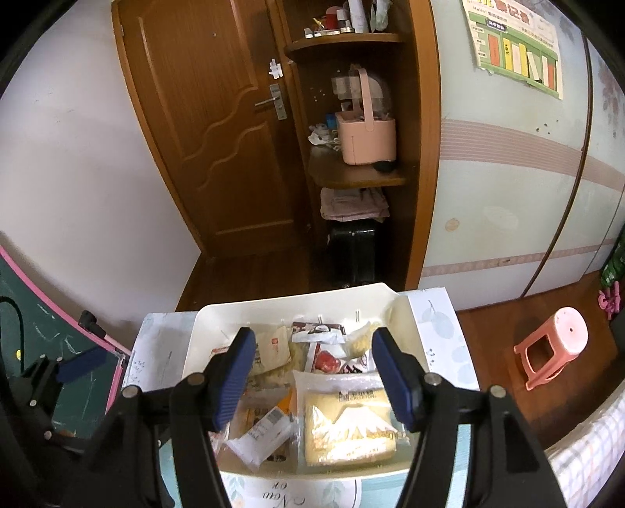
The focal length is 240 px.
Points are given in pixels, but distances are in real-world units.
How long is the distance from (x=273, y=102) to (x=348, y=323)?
106.5 cm

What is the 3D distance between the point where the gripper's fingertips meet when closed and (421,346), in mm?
183

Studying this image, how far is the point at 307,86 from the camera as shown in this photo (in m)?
0.856

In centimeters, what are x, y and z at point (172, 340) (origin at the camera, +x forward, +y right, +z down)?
(41.4, -29.0, 14.6)

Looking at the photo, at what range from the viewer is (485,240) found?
0.704 m

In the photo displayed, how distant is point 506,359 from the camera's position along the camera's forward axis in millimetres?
797

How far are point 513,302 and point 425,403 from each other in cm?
142.7

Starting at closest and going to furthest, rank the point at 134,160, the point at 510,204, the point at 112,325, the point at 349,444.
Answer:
the point at 349,444 → the point at 510,204 → the point at 112,325 → the point at 134,160

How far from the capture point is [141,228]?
3.341ft

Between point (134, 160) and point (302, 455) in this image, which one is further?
point (134, 160)

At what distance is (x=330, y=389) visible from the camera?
0.798ft

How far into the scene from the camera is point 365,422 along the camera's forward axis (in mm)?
218

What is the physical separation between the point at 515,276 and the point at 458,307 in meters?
0.343

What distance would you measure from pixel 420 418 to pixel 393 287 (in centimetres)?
99.5

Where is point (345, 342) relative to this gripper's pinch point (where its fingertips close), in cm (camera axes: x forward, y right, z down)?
(21.6, 4.7, 7.4)

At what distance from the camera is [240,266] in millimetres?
1517

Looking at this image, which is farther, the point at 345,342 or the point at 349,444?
the point at 345,342

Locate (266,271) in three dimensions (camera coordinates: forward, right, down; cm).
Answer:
(144.6, -28.2, 1.7)

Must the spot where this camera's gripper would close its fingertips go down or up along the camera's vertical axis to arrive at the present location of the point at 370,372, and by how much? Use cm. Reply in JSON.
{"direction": "down", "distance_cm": 9.2}

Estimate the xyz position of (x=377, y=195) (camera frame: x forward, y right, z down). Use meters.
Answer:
(0.977, 0.277, -0.320)

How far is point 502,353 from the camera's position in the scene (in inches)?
32.50

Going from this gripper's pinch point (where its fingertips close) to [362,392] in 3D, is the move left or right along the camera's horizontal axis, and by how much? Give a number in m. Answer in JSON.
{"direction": "right", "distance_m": 0.054}

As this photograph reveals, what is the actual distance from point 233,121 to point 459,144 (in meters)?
1.024

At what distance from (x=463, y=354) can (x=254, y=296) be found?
117.1cm

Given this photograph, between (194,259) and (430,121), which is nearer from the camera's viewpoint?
(430,121)

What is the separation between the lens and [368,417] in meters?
0.220

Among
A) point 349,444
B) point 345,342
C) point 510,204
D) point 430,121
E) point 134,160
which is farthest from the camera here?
point 134,160
